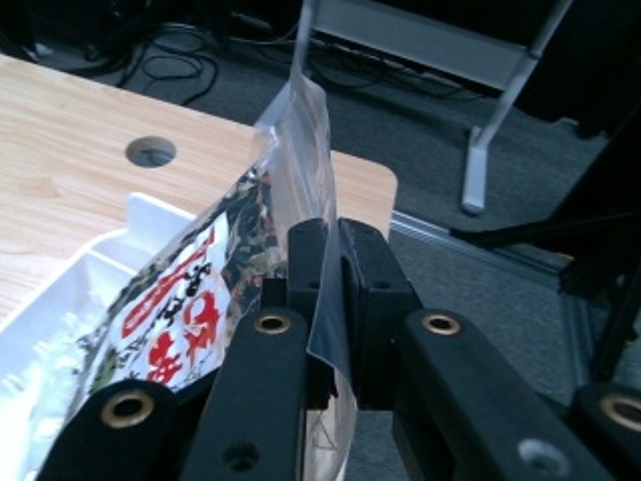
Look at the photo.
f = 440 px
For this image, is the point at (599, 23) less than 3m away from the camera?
Yes.
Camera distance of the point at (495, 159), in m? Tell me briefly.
Maybe 1.67m.
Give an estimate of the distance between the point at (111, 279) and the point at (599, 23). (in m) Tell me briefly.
About 1.92m, straight-line.
